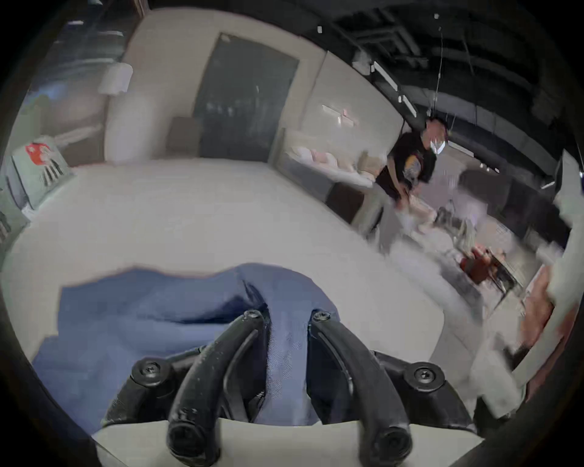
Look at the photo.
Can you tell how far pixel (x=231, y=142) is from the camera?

2.4 metres.

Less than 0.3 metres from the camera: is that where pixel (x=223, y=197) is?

No.

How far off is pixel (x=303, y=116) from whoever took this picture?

2.7 metres.

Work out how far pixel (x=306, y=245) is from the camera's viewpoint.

0.5 metres.

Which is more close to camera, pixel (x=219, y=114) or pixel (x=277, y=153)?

Pixel (x=219, y=114).

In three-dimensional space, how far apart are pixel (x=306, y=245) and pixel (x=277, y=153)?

2.8 metres.

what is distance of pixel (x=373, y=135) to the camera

3.7 metres.

